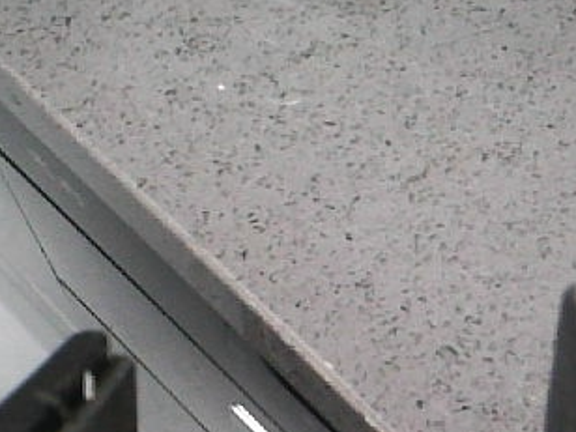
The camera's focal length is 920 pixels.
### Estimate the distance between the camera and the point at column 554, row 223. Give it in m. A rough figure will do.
around 0.31 meters

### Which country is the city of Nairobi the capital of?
Nairobi is the capital of Kenya.

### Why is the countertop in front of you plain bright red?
The countertop isn't red; it's a light grey with darker specks.

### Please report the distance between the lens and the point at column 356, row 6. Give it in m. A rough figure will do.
around 0.35 meters

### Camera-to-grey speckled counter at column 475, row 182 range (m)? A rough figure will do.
around 0.31 meters

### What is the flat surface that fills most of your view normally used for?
Preparing food and setting things down

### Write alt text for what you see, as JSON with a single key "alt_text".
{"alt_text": "Close view of a speckled countertop with its front edge running diagonally above grey cabinet fronts, and dark gripper parts at the bottom left and right edge."}

